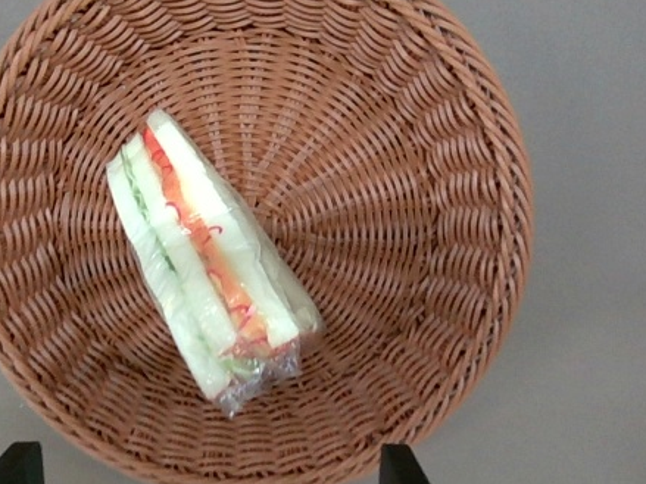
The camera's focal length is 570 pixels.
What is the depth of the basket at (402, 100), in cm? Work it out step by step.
Physical size ≈ 28.7 cm
Edge pixels: (40, 8), (447, 415)
Size in the image = √((447 − 40)² + (415 − 8)²) = 576 px
Distance = focal length × physical size / size in the image = 570 × 28.7 / 576 = 28.4 cm
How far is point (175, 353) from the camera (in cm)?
34.6
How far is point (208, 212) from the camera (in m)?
0.254
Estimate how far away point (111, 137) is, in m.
0.317
